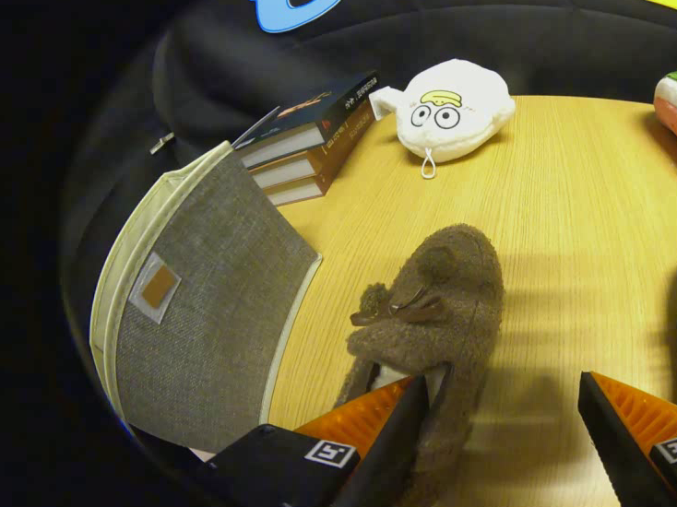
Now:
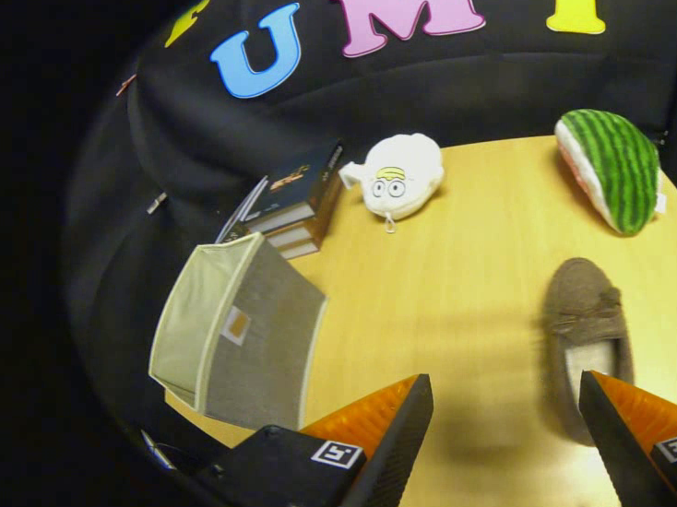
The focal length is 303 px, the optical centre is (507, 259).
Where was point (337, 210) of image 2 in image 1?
[358, 148]
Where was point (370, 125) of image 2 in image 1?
[415, 64]
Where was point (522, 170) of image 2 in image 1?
[609, 129]
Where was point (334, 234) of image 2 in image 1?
[348, 176]
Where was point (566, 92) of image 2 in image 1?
[648, 64]
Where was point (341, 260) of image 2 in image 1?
[352, 209]
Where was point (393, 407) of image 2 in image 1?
on the gripper
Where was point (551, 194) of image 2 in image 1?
[650, 161]
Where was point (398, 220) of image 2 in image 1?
[442, 163]
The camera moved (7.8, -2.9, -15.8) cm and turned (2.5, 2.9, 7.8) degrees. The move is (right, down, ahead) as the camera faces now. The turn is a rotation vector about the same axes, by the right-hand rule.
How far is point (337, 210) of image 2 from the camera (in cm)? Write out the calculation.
In image 1: (358, 148)
Lens distortion: too large to triangulate
Estimated depth ≈ 59.8 cm
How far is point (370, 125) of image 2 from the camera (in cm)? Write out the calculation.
In image 1: (415, 64)
Lens distortion: too large to triangulate
Estimated depth ≈ 71.7 cm
